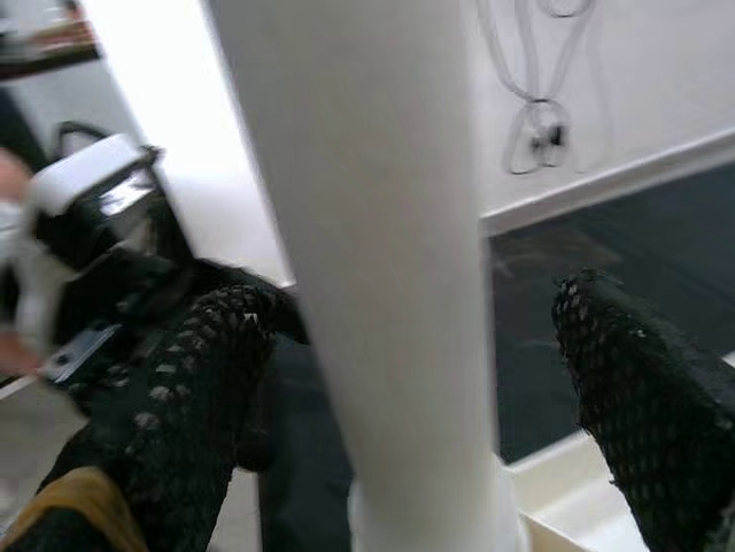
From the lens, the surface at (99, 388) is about 0.180 m away.
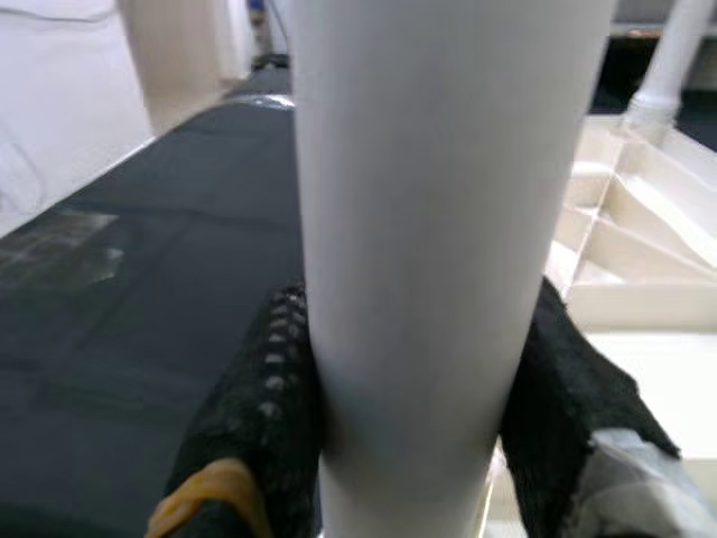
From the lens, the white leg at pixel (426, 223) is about 0.051 m away.
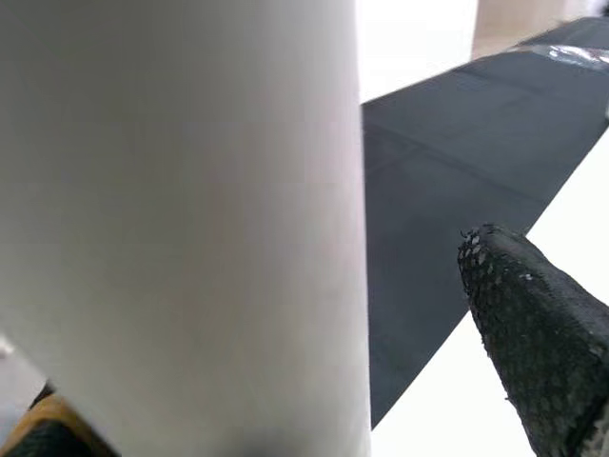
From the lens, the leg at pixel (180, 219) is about 0.046 m away.
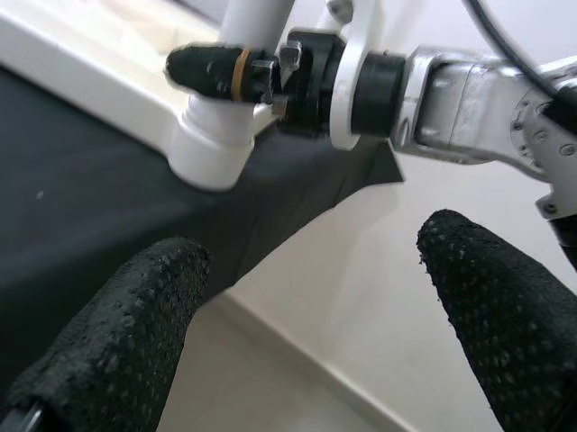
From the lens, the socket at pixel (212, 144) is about 0.260 m away.
